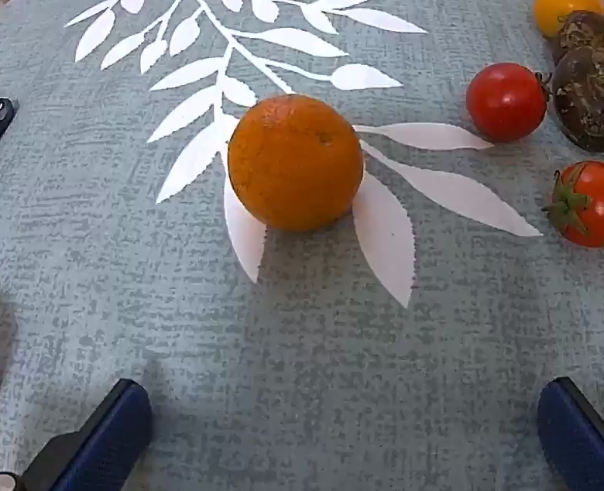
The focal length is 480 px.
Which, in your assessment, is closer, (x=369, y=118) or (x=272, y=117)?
(x=272, y=117)

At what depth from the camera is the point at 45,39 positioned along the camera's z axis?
0.782ft

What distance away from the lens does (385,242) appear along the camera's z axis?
138mm

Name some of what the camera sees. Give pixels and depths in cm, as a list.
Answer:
- big orange (296, 163): 12.4 cm

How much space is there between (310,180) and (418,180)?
0.145 feet

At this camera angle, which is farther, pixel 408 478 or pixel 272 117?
pixel 272 117

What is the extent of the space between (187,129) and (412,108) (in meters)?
0.09

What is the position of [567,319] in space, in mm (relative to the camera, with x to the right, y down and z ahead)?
(74, 21, 117)

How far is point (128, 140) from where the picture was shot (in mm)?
176

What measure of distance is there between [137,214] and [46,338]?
0.165 feet

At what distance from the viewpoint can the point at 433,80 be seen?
0.607ft

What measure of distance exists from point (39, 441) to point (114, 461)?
36mm

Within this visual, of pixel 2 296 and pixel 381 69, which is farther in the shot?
pixel 381 69

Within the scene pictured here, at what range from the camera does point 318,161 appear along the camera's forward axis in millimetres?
126

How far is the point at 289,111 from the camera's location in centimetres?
12.7

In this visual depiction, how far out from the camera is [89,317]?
12.9 cm

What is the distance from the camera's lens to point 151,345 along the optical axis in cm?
12.3

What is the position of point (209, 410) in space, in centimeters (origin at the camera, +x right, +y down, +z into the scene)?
(-2.3, 4.0, 11.1)
